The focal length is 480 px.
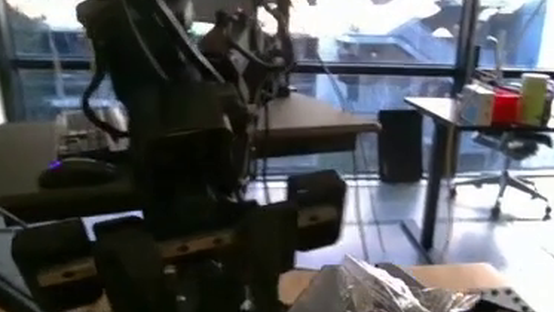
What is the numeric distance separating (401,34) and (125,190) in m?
2.959

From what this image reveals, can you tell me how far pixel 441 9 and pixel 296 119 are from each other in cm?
272.7

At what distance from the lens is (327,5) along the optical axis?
3360mm

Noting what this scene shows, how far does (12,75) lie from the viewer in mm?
3327

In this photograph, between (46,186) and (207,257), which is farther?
(46,186)

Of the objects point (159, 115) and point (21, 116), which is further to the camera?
point (21, 116)

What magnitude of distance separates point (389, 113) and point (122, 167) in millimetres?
2673

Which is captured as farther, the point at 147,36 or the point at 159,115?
the point at 147,36

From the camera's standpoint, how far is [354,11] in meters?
3.376

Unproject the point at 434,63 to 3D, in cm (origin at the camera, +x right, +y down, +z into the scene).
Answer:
(115.0, -67.2, 348.2)

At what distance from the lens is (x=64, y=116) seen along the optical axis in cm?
127.2

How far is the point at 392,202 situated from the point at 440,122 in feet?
3.472

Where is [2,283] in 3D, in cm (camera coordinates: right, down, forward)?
(-26.3, 12.3, 47.6)

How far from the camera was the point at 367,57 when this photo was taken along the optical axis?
3.454 m

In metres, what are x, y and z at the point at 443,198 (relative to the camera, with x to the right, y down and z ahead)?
(1.044, 0.264, 2.930)

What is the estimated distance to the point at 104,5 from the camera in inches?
11.33

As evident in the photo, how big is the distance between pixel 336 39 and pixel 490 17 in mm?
1122

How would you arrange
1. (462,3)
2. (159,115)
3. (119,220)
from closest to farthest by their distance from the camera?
1. (159,115)
2. (119,220)
3. (462,3)

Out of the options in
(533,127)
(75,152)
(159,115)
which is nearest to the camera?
(159,115)

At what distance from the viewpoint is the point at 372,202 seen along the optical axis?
10.522 feet

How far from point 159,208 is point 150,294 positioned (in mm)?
53

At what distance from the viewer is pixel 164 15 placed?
284 mm

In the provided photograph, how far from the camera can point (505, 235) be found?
9.056 feet
